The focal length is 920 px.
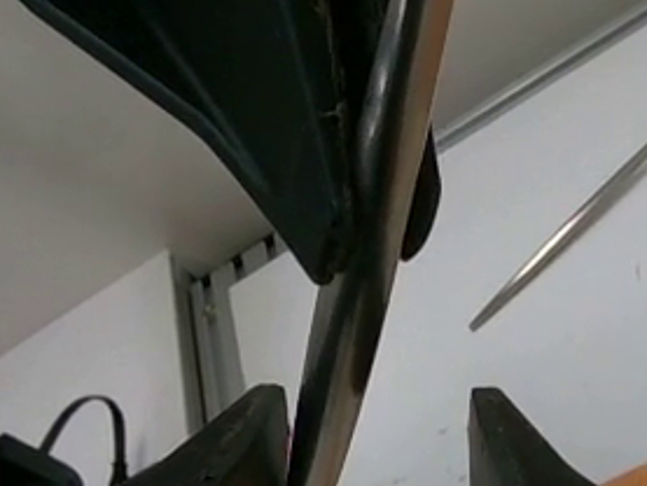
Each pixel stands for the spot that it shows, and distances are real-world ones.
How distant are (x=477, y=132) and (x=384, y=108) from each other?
1.706ft

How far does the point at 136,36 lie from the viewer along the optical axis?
5.23 inches

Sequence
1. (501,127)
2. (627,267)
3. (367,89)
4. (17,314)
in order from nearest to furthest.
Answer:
(367,89) < (627,267) < (501,127) < (17,314)

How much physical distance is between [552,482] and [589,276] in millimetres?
408

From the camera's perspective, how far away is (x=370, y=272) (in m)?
0.112

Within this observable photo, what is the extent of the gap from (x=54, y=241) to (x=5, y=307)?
0.243 feet

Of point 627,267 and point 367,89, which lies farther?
point 627,267

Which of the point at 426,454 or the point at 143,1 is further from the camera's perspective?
the point at 426,454

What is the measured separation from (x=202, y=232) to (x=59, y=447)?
7.29 inches

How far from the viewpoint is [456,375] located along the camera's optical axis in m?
0.498

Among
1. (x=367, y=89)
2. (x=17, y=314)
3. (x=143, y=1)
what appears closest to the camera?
(x=367, y=89)

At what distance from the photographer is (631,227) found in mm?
491

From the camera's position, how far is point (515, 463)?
0.103m

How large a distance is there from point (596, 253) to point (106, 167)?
1.135 feet

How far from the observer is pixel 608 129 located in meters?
0.545

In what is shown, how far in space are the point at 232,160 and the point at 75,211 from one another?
579 millimetres

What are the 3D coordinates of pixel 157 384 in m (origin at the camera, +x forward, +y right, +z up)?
(0.621, -0.109, -0.095)

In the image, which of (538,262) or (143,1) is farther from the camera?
(538,262)

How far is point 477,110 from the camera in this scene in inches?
25.80

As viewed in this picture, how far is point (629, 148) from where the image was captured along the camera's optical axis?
52.8cm

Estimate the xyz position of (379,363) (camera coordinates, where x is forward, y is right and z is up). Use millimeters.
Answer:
(537, 34, -71)

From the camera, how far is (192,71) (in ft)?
0.419

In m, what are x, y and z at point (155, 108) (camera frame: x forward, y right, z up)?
(0.633, -0.111, 0.089)
